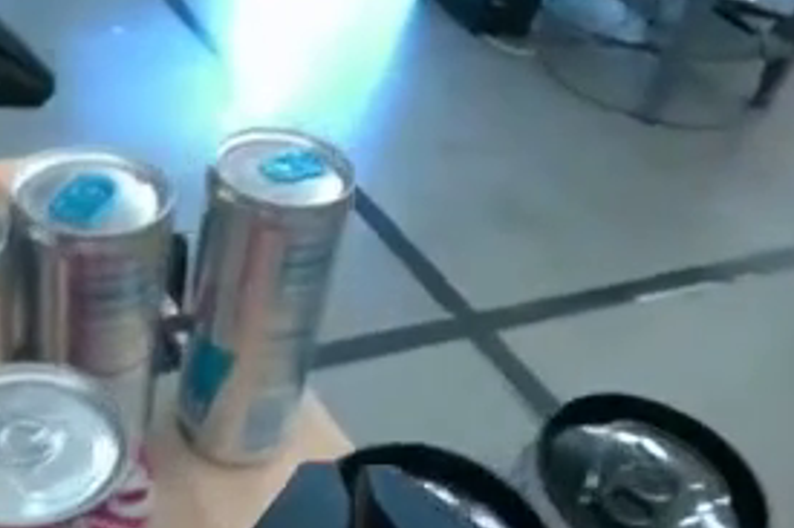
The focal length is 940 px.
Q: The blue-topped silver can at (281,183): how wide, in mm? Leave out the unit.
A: 50
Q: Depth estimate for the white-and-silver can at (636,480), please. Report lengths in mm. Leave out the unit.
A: 213
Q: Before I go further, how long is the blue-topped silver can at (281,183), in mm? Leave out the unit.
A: 139
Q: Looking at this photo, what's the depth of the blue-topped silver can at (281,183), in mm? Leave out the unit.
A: 329
